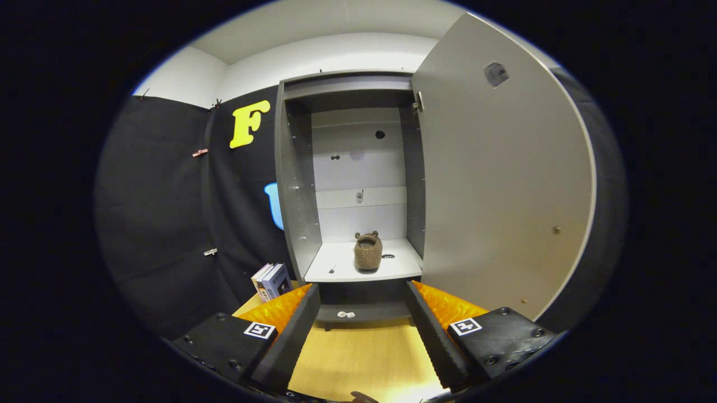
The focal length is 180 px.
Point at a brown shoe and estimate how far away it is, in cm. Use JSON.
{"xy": [368, 252], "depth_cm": 46.8}
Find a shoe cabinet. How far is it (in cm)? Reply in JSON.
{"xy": [294, 184], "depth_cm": 45.2}
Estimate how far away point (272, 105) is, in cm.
71.6
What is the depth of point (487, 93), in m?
0.14
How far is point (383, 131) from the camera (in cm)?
63.3
